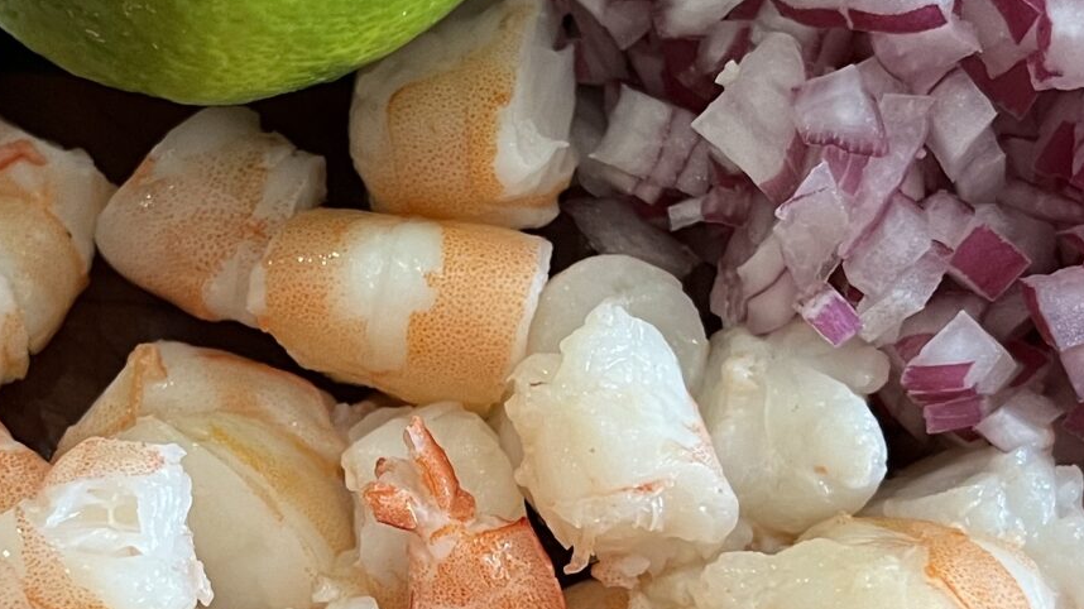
width of the raw shrimp chunk at (470,114)?
Answer: 1.6 cm
